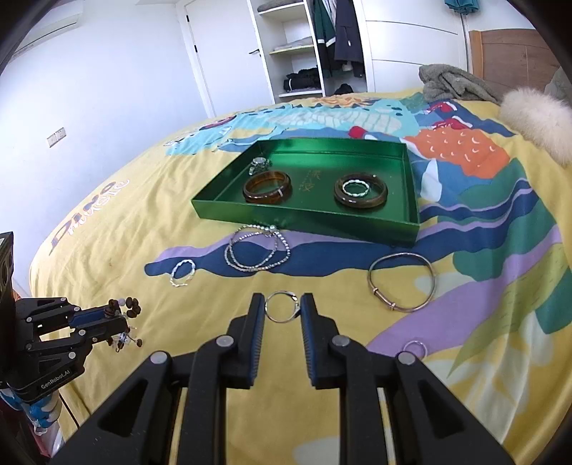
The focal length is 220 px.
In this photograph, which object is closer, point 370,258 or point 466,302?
point 466,302

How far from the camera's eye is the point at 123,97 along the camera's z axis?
127.0cm

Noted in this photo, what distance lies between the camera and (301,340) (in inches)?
6.57

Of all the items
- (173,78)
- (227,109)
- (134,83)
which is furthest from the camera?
(227,109)

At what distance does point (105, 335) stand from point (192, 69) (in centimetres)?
283.1

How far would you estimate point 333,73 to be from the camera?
130.3 centimetres

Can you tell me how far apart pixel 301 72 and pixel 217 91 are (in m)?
1.19

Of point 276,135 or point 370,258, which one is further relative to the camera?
point 276,135

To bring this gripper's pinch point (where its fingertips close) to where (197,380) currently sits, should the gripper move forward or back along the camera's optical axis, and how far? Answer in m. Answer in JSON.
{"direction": "back", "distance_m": 0.076}

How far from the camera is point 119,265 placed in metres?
0.29

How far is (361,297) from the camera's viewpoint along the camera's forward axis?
0.18 metres

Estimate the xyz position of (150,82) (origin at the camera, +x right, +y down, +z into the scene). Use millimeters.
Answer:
(-1319, -1577, 1452)

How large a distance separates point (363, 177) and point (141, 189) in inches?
21.17

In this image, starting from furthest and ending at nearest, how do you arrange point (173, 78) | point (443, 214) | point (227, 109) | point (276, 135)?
point (227, 109)
point (173, 78)
point (276, 135)
point (443, 214)

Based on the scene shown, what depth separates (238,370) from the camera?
0.212 ft

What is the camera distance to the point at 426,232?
0.676 feet

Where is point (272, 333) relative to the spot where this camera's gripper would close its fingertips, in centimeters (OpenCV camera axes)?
(-1.0, 4.3, 4.7)

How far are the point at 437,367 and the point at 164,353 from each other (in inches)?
6.93

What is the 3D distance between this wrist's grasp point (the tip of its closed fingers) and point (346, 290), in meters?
0.09

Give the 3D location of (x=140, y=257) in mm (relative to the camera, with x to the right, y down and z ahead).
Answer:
(-226, 26, 293)

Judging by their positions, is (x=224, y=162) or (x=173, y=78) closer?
(x=224, y=162)

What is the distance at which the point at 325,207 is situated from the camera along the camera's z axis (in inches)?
10.97

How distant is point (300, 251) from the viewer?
9.36 inches

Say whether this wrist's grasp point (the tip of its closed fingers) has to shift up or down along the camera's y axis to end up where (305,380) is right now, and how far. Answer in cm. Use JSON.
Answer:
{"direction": "down", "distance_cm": 6.8}

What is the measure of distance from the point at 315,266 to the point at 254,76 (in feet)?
7.62

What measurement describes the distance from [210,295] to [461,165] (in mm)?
404

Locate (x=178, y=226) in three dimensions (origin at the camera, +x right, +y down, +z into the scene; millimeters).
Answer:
(-165, -22, 321)
